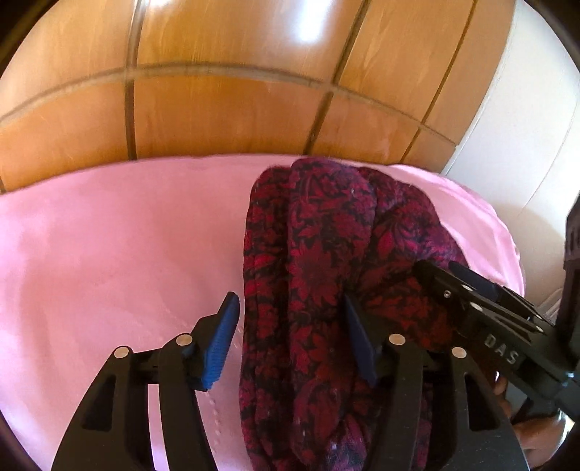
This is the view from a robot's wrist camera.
Where in the image can you see the pink bedsheet? Return JSON. Answer: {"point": [108, 253]}
Point to a dark red floral garment, then give the depth in m. Return JSON. Answer: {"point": [319, 253], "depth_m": 0.093}
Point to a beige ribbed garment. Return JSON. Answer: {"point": null}
